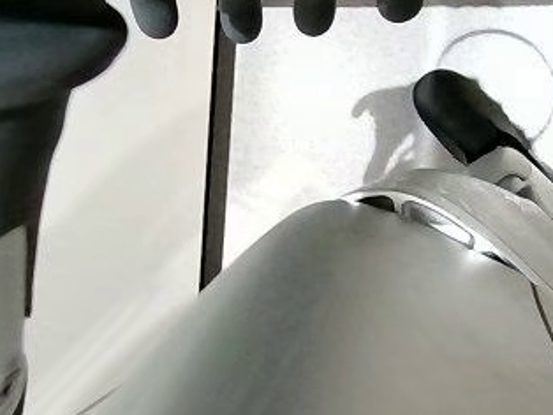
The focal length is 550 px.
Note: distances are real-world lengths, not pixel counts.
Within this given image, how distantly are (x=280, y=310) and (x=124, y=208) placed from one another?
50.8cm

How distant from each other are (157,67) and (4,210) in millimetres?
555

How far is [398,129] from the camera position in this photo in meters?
0.664

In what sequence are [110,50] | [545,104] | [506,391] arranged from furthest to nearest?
1. [545,104]
2. [506,391]
3. [110,50]

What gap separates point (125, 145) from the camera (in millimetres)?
566

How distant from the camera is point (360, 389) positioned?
8.8 centimetres

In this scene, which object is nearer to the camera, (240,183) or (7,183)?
(7,183)

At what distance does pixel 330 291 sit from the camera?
10.8cm

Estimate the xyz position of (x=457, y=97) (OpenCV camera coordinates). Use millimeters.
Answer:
(193, -119, 609)

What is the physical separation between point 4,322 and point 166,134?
1.858ft

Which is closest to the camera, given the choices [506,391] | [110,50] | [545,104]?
[110,50]

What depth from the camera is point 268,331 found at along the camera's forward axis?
0.320 feet

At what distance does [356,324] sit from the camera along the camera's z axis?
0.331 ft

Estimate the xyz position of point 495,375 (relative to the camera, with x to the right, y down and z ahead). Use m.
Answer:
(0.038, 0.029, 0.103)

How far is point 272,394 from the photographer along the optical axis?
0.085 m

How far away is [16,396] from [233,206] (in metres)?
0.671

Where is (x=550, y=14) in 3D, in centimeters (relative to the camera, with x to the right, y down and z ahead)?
(28.2, -20.0, 59.0)

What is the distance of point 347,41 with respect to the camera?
2.151ft

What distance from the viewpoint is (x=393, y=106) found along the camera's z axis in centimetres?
65.8

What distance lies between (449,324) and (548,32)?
1.905 ft

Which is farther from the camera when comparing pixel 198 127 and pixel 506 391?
pixel 198 127

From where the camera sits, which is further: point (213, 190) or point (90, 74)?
point (213, 190)
